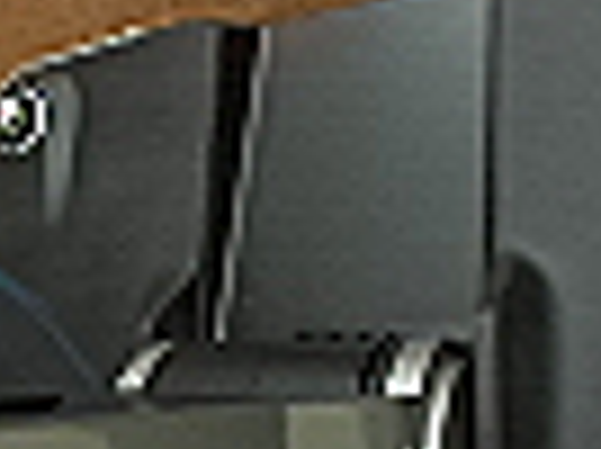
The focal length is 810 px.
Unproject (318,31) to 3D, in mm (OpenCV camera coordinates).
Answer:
(12, -133, 578)

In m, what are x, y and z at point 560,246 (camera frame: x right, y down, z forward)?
(0.135, 0.012, 0.427)

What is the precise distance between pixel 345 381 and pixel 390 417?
33 mm

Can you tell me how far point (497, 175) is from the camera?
45.4 centimetres

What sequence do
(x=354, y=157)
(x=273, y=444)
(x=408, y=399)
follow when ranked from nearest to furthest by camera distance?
1. (x=273, y=444)
2. (x=408, y=399)
3. (x=354, y=157)

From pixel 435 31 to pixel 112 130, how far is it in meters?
0.240

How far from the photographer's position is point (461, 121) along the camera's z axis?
1.668 feet

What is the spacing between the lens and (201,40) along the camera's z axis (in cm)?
58.5

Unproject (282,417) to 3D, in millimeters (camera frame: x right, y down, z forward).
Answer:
(-7, 71, 291)

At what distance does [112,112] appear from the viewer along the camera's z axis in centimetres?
60.6

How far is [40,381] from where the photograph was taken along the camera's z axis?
1.877ft

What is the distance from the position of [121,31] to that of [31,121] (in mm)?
314

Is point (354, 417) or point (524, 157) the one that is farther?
point (524, 157)

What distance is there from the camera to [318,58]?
574 millimetres

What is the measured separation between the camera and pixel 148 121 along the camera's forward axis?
58.9 cm

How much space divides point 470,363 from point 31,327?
35.0 cm

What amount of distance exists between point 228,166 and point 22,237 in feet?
0.584

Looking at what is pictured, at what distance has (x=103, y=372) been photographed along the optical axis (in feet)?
1.826

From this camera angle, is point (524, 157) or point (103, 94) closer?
point (524, 157)

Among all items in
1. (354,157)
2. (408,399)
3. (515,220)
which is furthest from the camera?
(354,157)

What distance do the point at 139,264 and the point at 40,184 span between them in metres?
0.121

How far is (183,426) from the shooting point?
0.238 metres

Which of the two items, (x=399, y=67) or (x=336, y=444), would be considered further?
(x=399, y=67)
